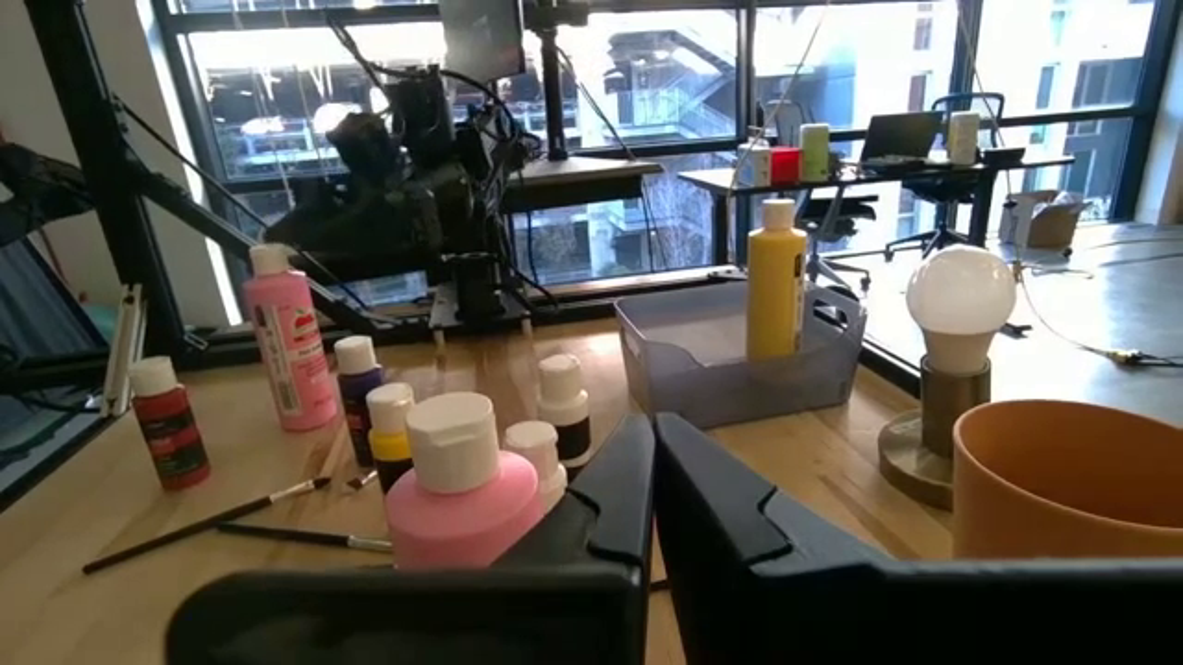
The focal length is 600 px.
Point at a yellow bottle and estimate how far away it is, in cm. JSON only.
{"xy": [779, 241], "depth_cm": 47.8}
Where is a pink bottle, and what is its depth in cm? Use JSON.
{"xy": [463, 501], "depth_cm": 18.2}
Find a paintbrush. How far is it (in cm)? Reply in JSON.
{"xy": [309, 486], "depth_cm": 44.6}
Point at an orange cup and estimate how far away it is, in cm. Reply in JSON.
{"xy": [1065, 464], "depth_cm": 24.7}
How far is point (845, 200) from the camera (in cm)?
339.0
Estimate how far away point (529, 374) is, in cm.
63.1
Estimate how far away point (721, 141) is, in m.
3.56
